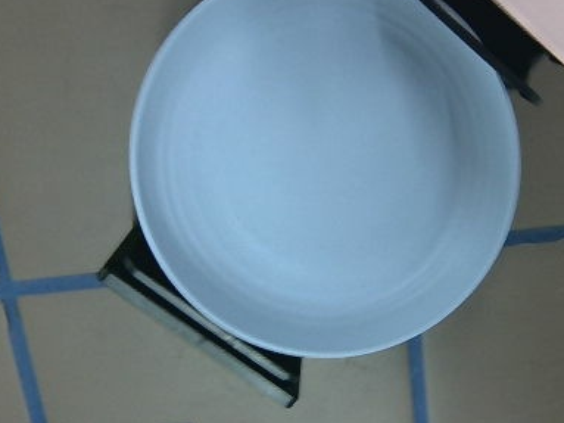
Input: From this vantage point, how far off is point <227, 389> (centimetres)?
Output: Estimated at 43.8 centimetres.
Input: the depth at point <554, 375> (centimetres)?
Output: I'd estimate 42.7 centimetres.
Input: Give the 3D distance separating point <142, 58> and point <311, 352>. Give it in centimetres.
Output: About 18.7 centimetres, straight-line.
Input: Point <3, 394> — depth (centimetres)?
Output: It's 45.0 centimetres away.
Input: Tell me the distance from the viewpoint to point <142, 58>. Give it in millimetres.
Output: About 386 millimetres from the camera.
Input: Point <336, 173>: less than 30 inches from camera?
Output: yes
